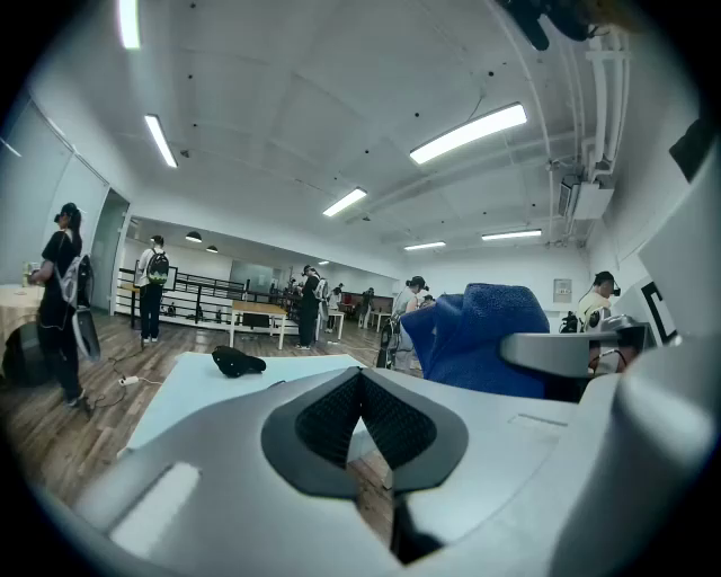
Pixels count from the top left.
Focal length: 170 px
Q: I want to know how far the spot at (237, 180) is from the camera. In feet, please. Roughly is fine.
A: Close to 10 ft.
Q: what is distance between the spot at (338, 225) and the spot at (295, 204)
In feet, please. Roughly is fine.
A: approx 4 ft
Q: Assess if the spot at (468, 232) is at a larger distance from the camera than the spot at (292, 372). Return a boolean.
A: true
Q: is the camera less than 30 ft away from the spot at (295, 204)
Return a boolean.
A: true
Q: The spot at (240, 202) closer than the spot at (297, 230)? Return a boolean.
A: true
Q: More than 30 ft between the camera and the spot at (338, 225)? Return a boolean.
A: false
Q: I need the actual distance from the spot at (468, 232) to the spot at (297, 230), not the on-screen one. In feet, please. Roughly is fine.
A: Around 14 ft.
